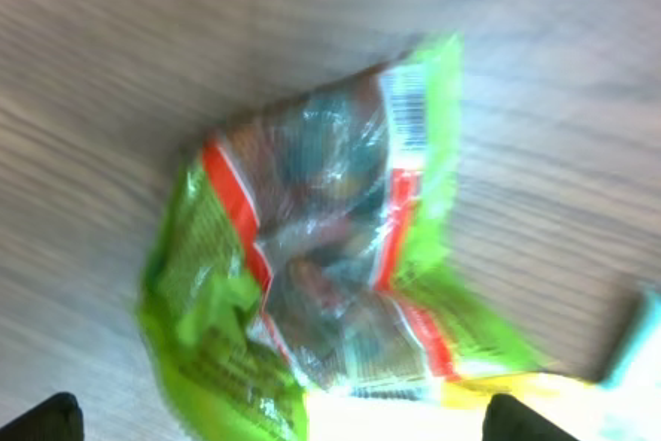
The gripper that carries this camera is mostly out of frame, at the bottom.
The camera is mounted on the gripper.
lateral correction for the barcode: Right.
the barcode along-axis offset from the jaw tips: 0.113 metres.
TCP vertical move in camera frame for the barcode: Up.
